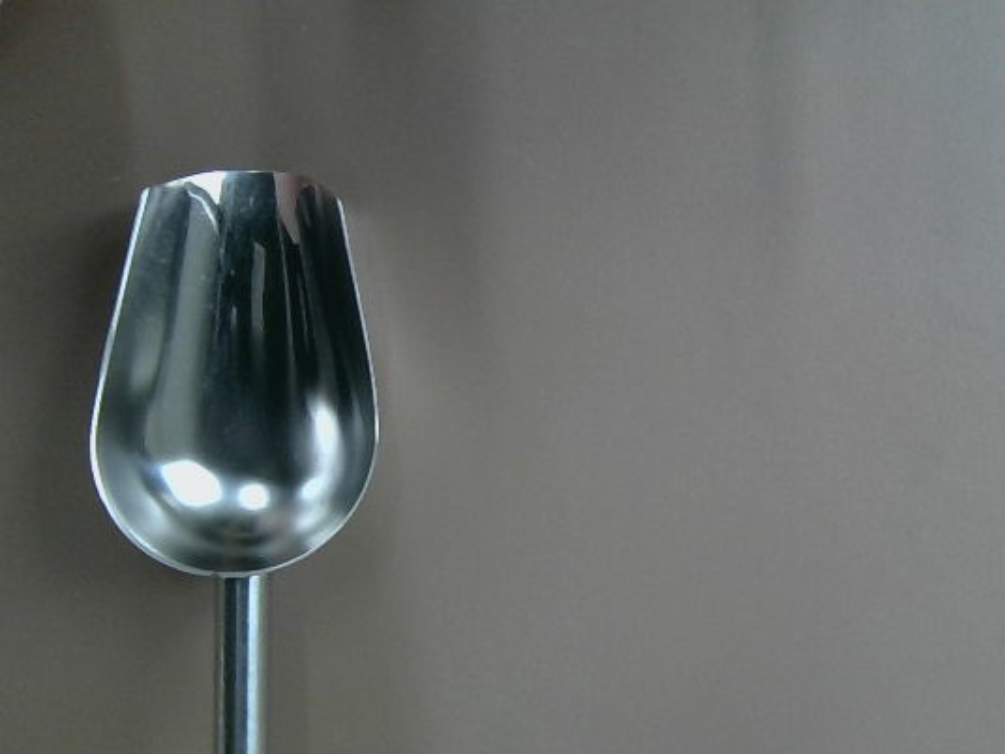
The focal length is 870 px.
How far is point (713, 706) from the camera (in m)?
0.381
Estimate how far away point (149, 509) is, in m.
0.304
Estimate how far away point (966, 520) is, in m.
0.381
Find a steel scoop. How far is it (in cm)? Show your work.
Location: (233, 376)
Opposite edges: (95, 476), (346, 522)
Size in the image = sqrt((346 - 95)^2 + (522 - 476)^2) = 255 px
True size ≈ 8.6 cm
Depth = focal length * true size / size in the image = 870 * 8.6 / 255 = 29.3 cm
